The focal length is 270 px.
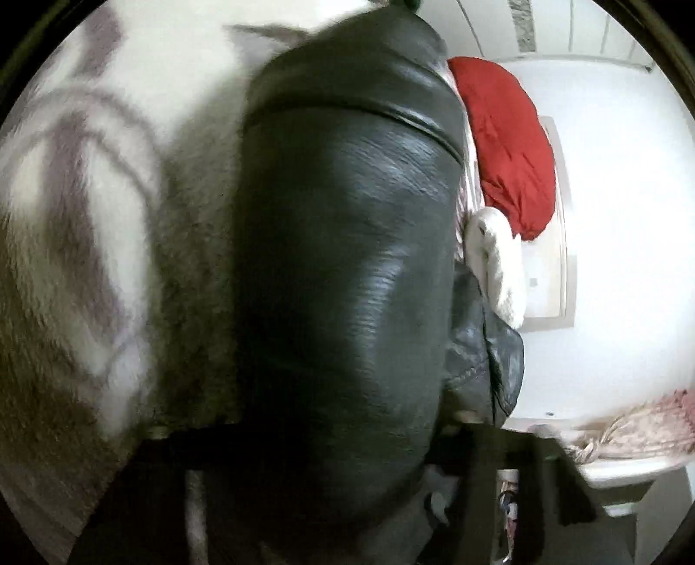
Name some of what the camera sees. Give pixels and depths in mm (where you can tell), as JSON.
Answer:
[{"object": "black leather jacket", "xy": [343, 268], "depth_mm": 70}, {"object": "fuzzy grey-and-white blanket", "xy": [86, 208]}, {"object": "red garment", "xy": [508, 148], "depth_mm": 876}]

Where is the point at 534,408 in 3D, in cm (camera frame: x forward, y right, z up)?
(170.2, 155.9, -96.9)

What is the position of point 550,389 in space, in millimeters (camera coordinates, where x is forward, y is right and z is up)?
(1602, 1612, -775)

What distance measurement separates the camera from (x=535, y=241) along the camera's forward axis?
4.698 ft

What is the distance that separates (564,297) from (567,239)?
0.397 metres

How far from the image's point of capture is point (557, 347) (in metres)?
1.523

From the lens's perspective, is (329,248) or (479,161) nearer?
(329,248)

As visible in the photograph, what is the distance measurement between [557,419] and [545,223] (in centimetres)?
166.3

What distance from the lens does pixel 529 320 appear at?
5.204 feet

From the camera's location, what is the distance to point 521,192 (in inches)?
37.37

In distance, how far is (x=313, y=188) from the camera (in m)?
0.068

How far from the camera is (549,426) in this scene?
1.399m

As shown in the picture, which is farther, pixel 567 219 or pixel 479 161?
pixel 567 219

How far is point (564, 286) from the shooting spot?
4.560 feet

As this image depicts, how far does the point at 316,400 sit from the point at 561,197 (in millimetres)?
1964

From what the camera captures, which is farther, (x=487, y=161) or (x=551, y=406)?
(x=551, y=406)

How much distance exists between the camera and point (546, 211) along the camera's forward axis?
3.748 feet

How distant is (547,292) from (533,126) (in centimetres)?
109.4
